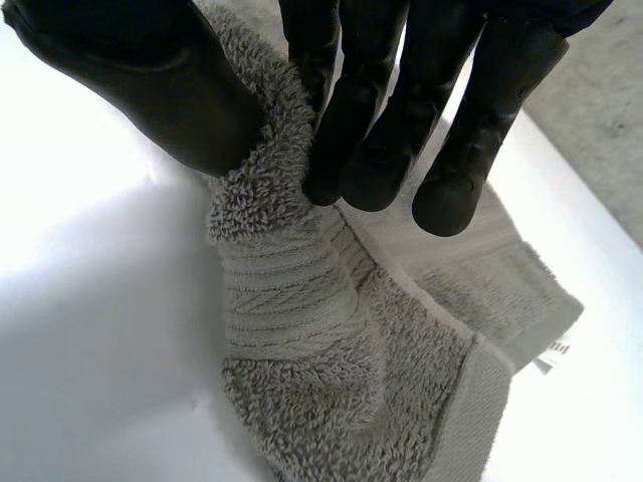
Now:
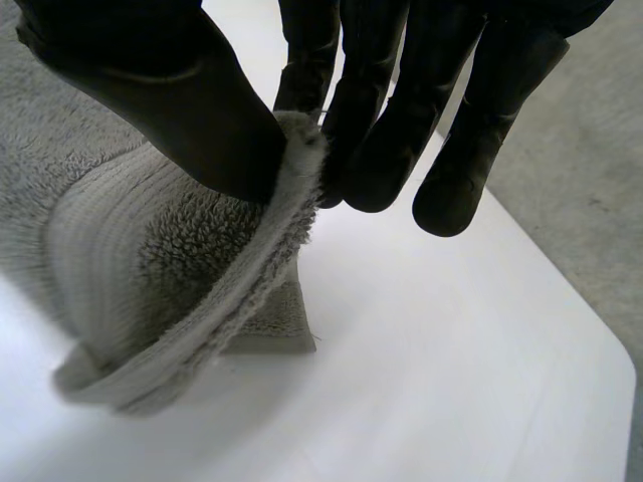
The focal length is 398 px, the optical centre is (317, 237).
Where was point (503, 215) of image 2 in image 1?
[630, 241]
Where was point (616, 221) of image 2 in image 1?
out of view
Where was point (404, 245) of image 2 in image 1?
[564, 261]
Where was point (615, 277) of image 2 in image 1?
out of view
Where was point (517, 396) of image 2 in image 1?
out of view
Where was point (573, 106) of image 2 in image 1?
out of view
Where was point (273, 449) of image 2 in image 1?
out of view
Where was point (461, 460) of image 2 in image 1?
out of view
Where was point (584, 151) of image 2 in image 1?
out of view
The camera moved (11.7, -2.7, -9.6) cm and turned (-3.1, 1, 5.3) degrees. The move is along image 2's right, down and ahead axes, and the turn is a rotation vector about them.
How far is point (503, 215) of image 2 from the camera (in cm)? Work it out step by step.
Same point in image 1: (630, 241)
Lens distortion: small
Without the rotation = (630, 241) rotated by (3.1, -1, -5.3) degrees = (618, 191)
Disparity in x = 618 - 503 = 115 px
Pixels from centre = 618 - 317 = 301 px
Depth = (focal length · move right - pixels from centre · move ahead) / disparity = (398 · 11.7 - 301 · (-9.6)) / 115 = (4656.6 - (-2889.6)) / 115 = 7546.2 / 115 = 65.6 cm
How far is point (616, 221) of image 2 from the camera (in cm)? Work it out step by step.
Same point in image 1: out of view, so can't triangulate
Estimated depth ≈ 57.2 cm
